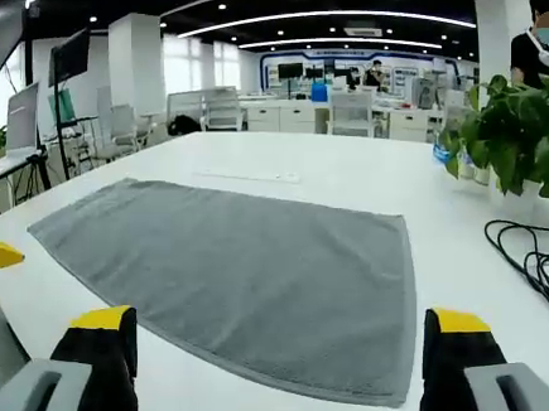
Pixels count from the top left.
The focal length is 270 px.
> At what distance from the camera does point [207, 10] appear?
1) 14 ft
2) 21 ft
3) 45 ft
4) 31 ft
1
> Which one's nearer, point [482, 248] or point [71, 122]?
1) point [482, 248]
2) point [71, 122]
1
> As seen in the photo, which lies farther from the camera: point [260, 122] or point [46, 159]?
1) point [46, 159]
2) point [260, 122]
2
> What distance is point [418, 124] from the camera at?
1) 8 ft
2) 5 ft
1
